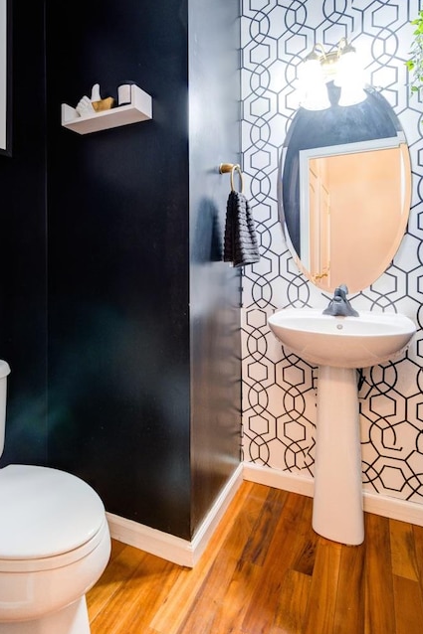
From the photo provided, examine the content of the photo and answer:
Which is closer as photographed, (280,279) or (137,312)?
(137,312)

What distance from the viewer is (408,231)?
1678 mm

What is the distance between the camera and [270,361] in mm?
1969

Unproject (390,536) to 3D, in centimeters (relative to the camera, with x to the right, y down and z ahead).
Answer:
(69, 84, 180)

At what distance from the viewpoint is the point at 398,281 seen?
1.72 m

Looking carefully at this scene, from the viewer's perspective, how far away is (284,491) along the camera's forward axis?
80.5 inches

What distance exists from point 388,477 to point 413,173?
125 cm

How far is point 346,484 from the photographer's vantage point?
1721mm

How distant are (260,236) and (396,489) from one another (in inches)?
47.3

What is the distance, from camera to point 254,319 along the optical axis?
1.97 m

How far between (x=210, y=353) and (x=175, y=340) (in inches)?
9.1

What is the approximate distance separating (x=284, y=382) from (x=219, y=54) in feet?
4.82

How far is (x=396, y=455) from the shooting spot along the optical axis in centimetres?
184

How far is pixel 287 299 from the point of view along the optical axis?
6.20ft

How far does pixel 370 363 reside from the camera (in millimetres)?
1543

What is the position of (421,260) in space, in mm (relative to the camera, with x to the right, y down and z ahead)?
(821, -236, 1672)

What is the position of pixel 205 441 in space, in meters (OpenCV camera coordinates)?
(-0.03, 0.47, 1.65)

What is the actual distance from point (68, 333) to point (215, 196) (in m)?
0.83

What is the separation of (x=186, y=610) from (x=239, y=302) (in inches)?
45.8

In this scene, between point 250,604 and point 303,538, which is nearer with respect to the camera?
point 250,604

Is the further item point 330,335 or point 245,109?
point 245,109
